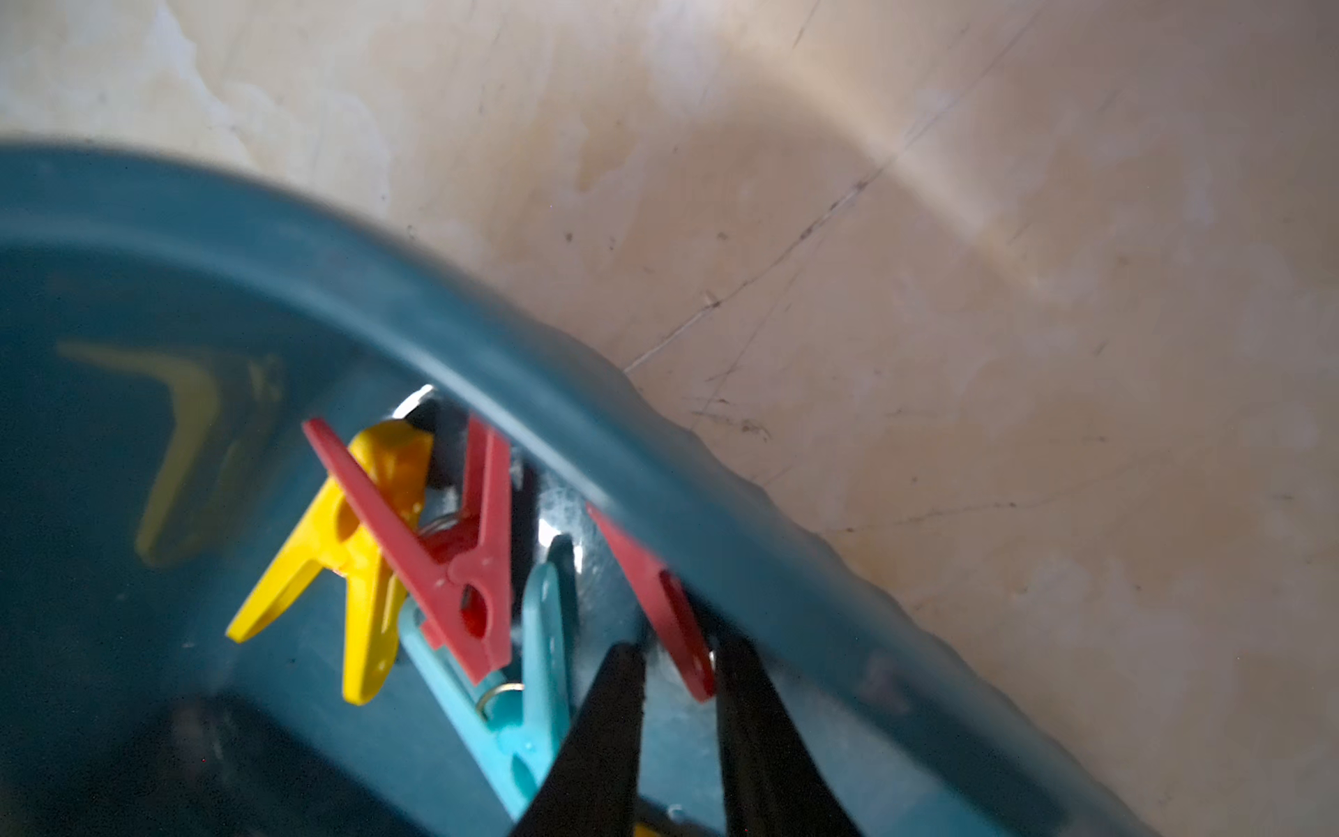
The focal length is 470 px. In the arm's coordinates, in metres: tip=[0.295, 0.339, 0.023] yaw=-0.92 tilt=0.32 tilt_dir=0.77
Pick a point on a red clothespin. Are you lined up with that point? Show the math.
Red clothespin: at (671, 616)
Spot straight below the gripper: (674, 680)
Error right in the image ≈ 0.000 m
Error up in the image ≈ 0.016 m
Image right, in the arm's axes = (cos(yaw), sin(yaw)) = (cos(-0.92), sin(-0.92)) = (0.606, -0.796)
Image up, in the arm's axes = (-sin(yaw), cos(yaw)) = (0.796, 0.606)
Move = error right × image right + error up × image up = 0.000 × (0.606, -0.796) + 0.016 × (0.796, 0.606) = (0.013, 0.010) m
New position = tip + move = (0.295, 0.339) + (0.013, 0.010) = (0.308, 0.349) m
Length of the move = √(0.013² + 0.010²) = 0.016 m
Lined up (within 0.02 m)? 0.016 < 0.02, so yes
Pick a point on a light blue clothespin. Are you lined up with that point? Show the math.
Light blue clothespin: at (540, 653)
Spot straight below the gripper: (674, 680)
Error right in the image ≈ -0.026 m
Error up in the image ≈ 0.005 m
Image right, in the arm's axes = (cos(yaw), sin(yaw)) = (cos(-0.92), sin(-0.92)) = (0.606, -0.796)
Image up, in the arm's axes = (-sin(yaw), cos(yaw)) = (0.796, 0.606)
Move = error right × image right + error up × image up = -0.026 × (0.606, -0.796) + 0.005 × (0.796, 0.606) = (-0.012, 0.024) m
New position = tip + move = (0.295, 0.339) + (-0.012, 0.024) = (0.283, 0.363) m
Length of the move = √((-0.012)² + 0.024²) = 0.027 m
Lined up (within 0.02 m)? 0.027 ≥ 0.02, so no
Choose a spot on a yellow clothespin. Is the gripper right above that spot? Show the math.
Yellow clothespin: at (362, 550)
Spot straight below the gripper: (674, 680)
Error right in the image ≈ -0.059 m
Error up in the image ≈ 0.026 m
Image right, in the arm's axes = (cos(yaw), sin(yaw)) = (cos(-0.92), sin(-0.92)) = (0.606, -0.796)
Image up, in the arm's axes = (-sin(yaw), cos(yaw)) = (0.796, 0.606)
Move = error right × image right + error up × image up = -0.059 × (0.606, -0.796) + 0.026 × (0.796, 0.606) = (-0.015, 0.063) m
New position = tip + move = (0.295, 0.339) + (-0.015, 0.063) = (0.280, 0.402) m
Length of the move = √((-0.015)² + 0.063²) = 0.065 m
Lined up (within 0.02 m)? 0.065 ≥ 0.02, so no
